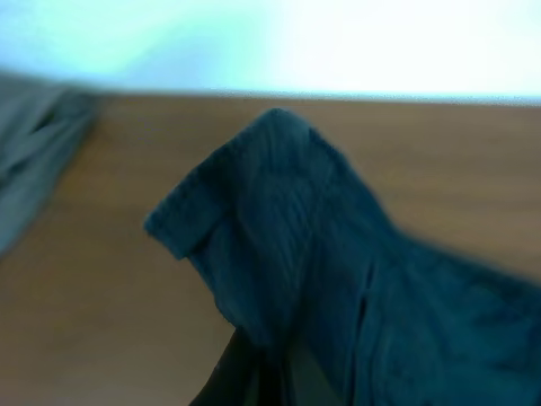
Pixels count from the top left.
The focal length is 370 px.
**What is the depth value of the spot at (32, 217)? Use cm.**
39.2 cm

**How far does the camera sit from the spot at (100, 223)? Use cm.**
37.5 cm

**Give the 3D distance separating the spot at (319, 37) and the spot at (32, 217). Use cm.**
35.1 cm

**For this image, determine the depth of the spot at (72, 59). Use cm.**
42.6 cm

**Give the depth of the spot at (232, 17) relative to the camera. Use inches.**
13.0 in

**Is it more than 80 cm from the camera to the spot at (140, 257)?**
no

